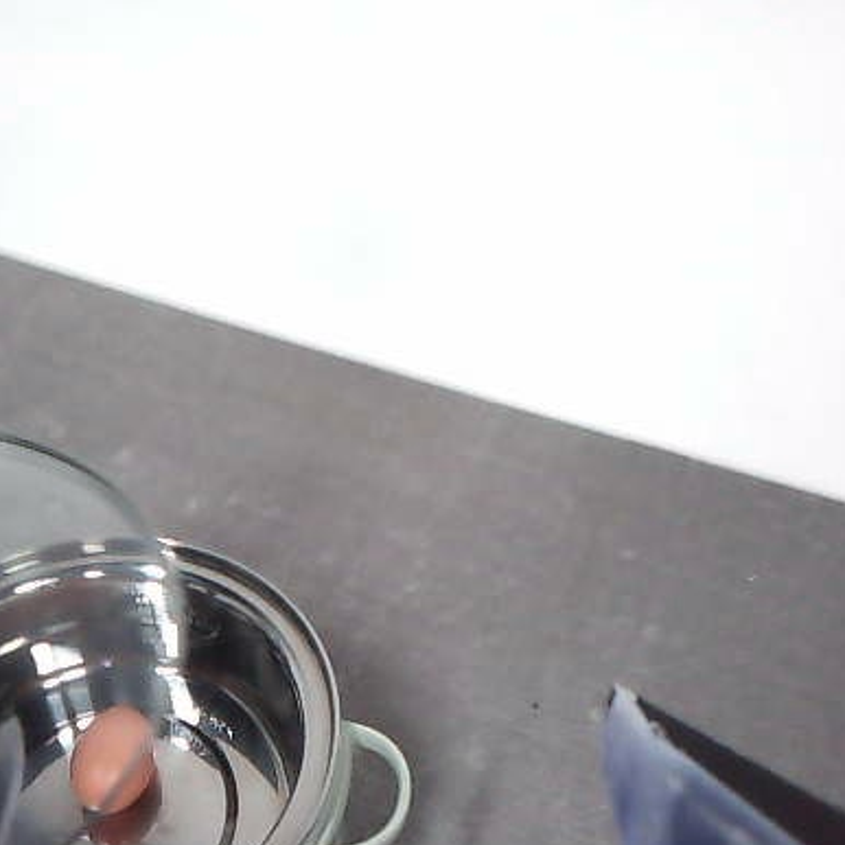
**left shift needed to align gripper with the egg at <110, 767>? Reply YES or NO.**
YES.

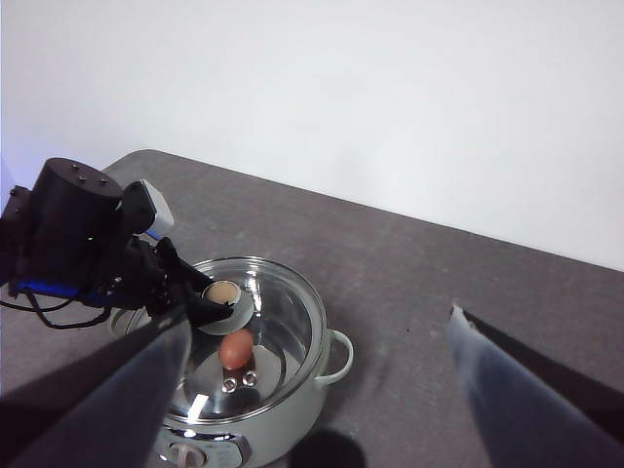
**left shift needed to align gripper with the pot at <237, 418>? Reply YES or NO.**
YES.

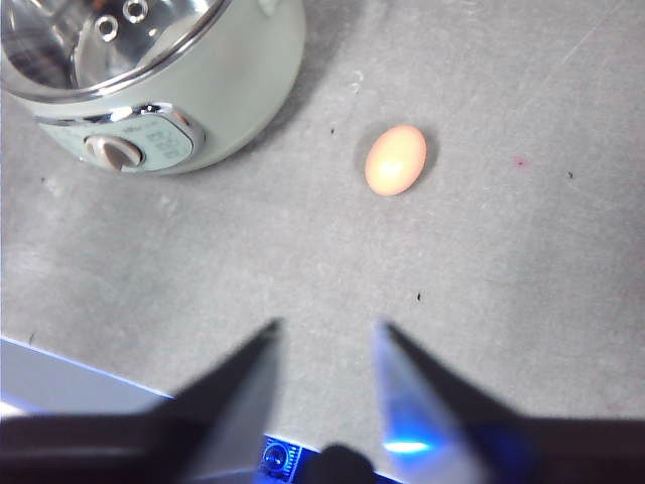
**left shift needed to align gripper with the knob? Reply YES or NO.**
YES.

